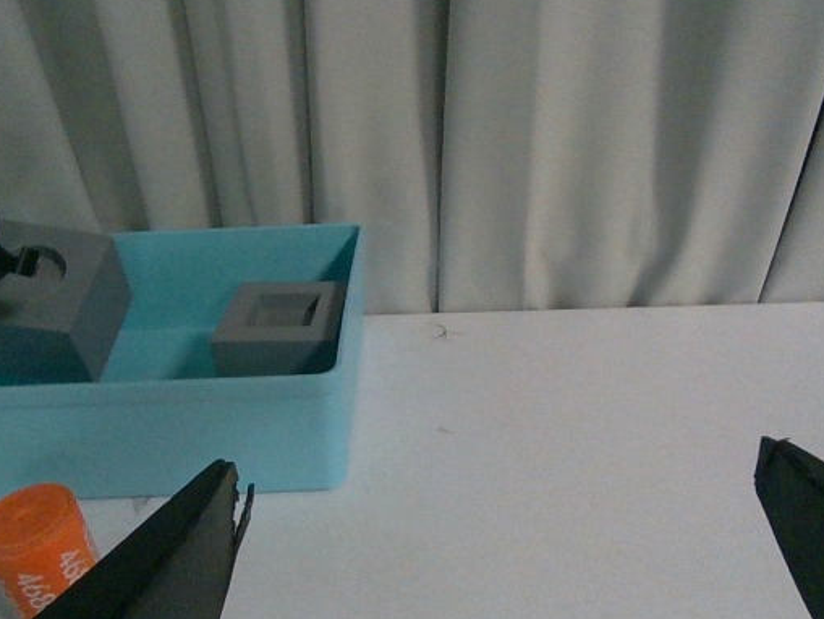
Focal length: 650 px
Q: Do I correct left or right to get aligned with the square hollow at (280, 328)?
A) right
B) left
A: B
Q: How much approach distance remains between the fingertips and the square hollow at (280, 328)?
A) 32.4 cm
B) 17.9 cm
A: A
